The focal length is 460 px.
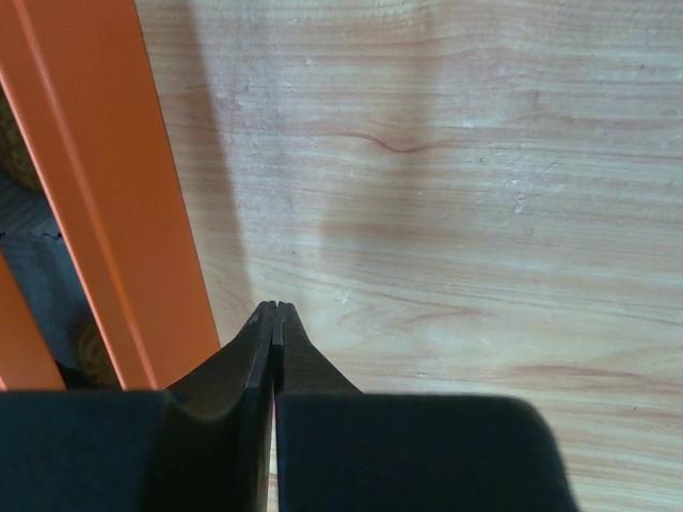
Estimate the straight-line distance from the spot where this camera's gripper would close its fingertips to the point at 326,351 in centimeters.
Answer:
5.8

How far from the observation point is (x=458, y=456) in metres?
0.032

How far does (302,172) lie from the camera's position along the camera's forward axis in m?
0.162

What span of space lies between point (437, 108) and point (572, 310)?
0.291 feet

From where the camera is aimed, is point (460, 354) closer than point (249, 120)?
No

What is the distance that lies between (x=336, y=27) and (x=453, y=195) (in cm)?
6.6

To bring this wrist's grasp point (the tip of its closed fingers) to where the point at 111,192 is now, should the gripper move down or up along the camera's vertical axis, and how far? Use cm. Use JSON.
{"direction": "up", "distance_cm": 3.7}

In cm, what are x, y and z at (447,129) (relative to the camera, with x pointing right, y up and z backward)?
(3.3, 4.0, -14.9)

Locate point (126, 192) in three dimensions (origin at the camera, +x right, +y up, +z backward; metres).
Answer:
(-0.066, 0.019, -0.134)

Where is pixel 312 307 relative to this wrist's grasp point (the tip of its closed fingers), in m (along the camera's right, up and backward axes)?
(0.008, -0.003, -0.042)

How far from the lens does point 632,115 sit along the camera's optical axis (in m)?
0.141

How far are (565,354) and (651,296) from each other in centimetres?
3.5

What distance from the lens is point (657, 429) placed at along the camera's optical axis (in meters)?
0.193

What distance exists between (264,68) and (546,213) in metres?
0.104

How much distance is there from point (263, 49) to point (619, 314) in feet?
0.501

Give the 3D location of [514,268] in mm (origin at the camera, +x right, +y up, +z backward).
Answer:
(61, -4, -169)

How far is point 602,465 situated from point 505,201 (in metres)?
0.130

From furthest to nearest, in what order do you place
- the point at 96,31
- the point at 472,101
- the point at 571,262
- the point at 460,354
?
the point at 460,354, the point at 571,262, the point at 472,101, the point at 96,31

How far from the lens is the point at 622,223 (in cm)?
15.6

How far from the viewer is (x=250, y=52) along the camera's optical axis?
0.145 m

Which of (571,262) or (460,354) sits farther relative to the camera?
(460,354)

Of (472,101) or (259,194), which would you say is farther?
(259,194)

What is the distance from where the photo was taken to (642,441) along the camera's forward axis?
0.196 metres

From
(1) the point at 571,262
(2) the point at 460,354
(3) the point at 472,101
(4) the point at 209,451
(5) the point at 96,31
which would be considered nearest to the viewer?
(4) the point at 209,451

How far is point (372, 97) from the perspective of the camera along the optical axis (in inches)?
5.81

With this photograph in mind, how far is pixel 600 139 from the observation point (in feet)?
0.476

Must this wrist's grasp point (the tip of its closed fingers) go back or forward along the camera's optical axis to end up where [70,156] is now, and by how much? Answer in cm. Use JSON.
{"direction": "back", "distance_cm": 3.3}
